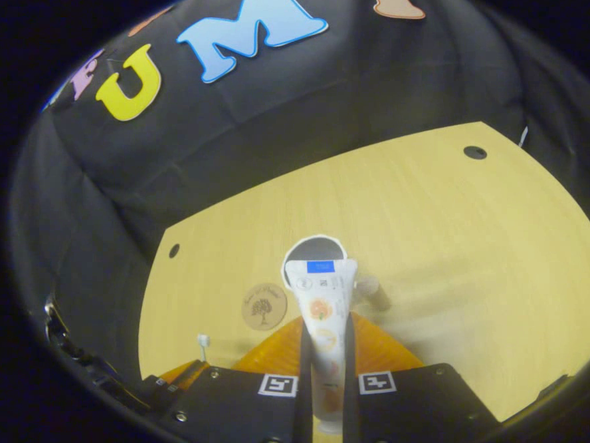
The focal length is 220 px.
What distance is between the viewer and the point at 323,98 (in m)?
0.440

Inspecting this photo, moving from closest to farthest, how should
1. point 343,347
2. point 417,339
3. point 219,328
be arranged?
point 343,347 < point 417,339 < point 219,328

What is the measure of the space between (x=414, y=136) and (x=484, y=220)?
353mm

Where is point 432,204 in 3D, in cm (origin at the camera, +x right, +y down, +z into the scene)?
(23.9, -3.7, 31.8)

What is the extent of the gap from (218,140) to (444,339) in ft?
2.272

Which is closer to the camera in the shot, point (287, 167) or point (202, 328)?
point (202, 328)

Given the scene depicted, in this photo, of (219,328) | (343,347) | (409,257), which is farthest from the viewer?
(219,328)

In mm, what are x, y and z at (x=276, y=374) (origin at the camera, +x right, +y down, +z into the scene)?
(-11, 74, 70)

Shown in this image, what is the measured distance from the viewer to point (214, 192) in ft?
2.236

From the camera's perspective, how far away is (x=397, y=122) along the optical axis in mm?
469

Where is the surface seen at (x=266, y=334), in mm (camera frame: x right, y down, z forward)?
(-53, 207, 301)

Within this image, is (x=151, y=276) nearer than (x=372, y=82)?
No

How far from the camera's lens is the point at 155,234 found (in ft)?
2.779

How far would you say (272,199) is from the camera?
0.548m

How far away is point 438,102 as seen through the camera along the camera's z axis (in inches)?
15.73

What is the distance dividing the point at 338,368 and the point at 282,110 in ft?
1.846

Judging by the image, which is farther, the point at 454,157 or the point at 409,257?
the point at 454,157

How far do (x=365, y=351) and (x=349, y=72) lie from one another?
0.568 metres

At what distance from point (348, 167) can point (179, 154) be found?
0.513 m

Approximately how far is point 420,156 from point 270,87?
40.7cm

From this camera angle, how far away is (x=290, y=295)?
0.335 meters

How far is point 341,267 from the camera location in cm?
13.8

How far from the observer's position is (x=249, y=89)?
1.398 ft
